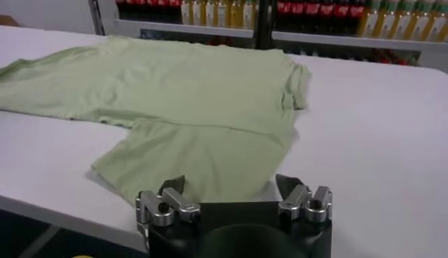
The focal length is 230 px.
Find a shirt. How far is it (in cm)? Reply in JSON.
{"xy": [190, 98], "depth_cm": 40.0}
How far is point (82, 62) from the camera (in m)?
0.536
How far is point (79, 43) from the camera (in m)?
0.668
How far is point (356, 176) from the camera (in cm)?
26.0
